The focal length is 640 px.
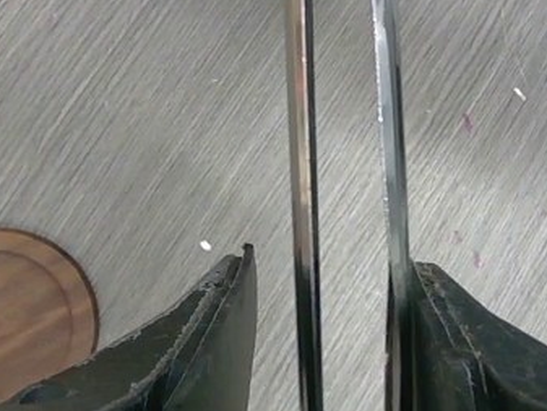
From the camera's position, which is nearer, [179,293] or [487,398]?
[487,398]

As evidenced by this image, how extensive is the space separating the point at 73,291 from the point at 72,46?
0.117m

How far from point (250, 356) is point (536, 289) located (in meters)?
0.240

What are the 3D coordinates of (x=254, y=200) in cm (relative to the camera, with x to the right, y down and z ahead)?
(-0.9, -0.2, 32.0)

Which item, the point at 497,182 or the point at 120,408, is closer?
the point at 120,408

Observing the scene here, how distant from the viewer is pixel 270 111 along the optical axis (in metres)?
0.323

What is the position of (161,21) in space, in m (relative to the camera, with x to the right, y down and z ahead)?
(-0.055, -0.091, 0.322)

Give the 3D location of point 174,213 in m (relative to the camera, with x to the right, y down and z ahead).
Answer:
(-0.047, 0.004, 0.316)

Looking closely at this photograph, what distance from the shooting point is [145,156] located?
317mm

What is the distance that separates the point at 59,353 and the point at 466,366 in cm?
25.7

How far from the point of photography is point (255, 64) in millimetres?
325

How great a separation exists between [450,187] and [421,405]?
0.765 ft

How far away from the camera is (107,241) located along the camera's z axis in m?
0.313

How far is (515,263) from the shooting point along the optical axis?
328 millimetres

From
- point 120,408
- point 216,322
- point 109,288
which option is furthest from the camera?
point 109,288

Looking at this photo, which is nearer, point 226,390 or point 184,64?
point 226,390

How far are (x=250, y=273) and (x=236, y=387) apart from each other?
30 millimetres

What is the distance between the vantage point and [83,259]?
312 millimetres

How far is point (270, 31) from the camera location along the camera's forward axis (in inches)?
12.84

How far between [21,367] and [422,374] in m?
0.242

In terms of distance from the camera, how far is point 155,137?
31.8 cm

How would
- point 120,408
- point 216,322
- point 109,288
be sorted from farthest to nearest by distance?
point 109,288 > point 216,322 > point 120,408

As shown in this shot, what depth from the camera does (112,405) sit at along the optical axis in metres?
0.065
